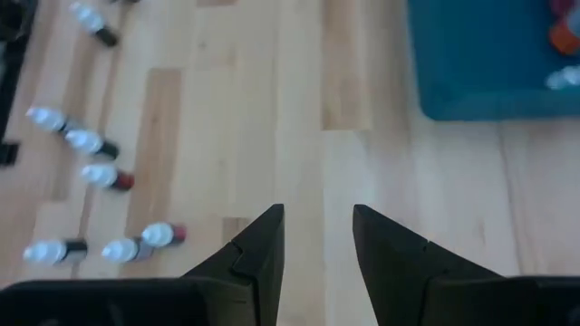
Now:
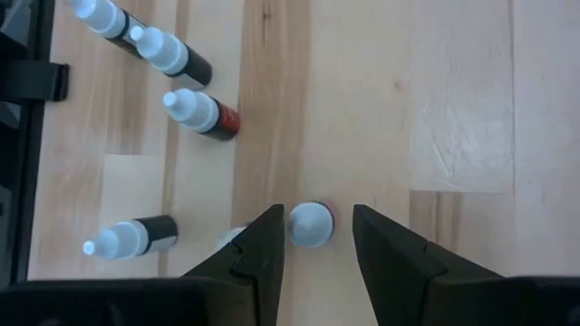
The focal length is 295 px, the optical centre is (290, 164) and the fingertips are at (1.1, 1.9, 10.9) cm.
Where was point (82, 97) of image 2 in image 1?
[26, 166]
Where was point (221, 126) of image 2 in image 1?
[120, 182]
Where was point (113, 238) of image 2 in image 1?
[41, 253]
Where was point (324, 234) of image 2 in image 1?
[164, 242]
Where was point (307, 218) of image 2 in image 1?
[158, 232]
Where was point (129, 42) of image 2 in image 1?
[65, 133]
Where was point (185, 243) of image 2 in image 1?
[92, 256]
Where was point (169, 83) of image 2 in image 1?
[90, 158]
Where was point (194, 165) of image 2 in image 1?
[103, 206]
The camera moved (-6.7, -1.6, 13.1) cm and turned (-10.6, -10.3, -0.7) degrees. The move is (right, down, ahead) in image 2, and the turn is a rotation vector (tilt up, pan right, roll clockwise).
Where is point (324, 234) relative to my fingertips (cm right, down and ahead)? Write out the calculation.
Same point in image 1: (164, 242)
Lens distortion: small
Without the rotation = (164, 242) rotated by (10.6, 10.3, 0.7) degrees = (225, 182)
Shift in x = 225 − 324 = -99 px
Pixels from centre = 225 − 290 = -65 px
Depth = (focal length × move right − pixels from centre × move ahead) / shift = (295 × (-6.7) − (-65) × 13.1) / (-99) = (-1976.5 − (-851.5)) / (-99) = -1125 / (-99) = 11.4 cm
Right of the camera = (x − centre x) × depth / focal length = (324 − 290) × 11.4 / 295 = 1.3 cm
Down from the camera = (y − centre y) × depth / focal length = (234 − 164) × 11.4 / 295 = 2.7 cm
From the fingertips = (right, down, depth) − fingertips = (1.3, 2.7, 11.4) − (1.1, 1.9, 10.9) = (0.2, 0.8, 0.5) cm
Between the fingers? yes
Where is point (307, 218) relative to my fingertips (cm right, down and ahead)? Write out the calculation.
Same point in image 1: (158, 232)
Lens distortion: small
Without the rotation = (158, 232) rotated by (10.6, 10.3, 0.7) degrees = (219, 173)
Shift in x = 219 − 307 = -88 px
Pixels from centre = 219 − 290 = -71 px
Depth = (focal length × move right − pixels from centre × move ahead) / shift = (295 × (-6.7) − (-71) × 13.1) / (-88) = (-1976.5 − (-930.1)) / (-88) = -1046.4 / (-88) = 11.9 cm
Right of the camera = (x − centre x) × depth / focal length = (307 − 290) × 11.9 / 295 = 0.7 cm
Down from the camera = (y − centre y) × depth / focal length = (218 − 164) × 11.9 / 295 = 2.2 cm
From the fingertips = (right, down, depth) − fingertips = (0.7, 2.2, 11.9) − (1.1, 1.9, 10.9) = (-0.4, 0.3, 1.0) cm
Between the fingers? maybe
